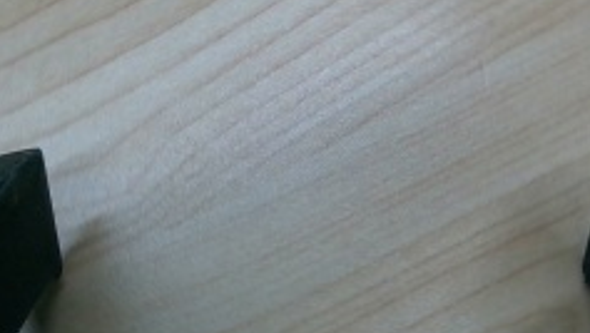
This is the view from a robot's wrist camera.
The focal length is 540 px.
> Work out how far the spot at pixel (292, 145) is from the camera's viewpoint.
10.7 centimetres
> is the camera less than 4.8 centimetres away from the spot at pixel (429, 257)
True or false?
false
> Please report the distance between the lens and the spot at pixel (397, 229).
10.1 centimetres
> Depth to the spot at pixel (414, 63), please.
11.6 centimetres
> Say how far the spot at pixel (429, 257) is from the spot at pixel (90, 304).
6.1 centimetres
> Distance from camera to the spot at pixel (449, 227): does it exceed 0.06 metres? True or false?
true
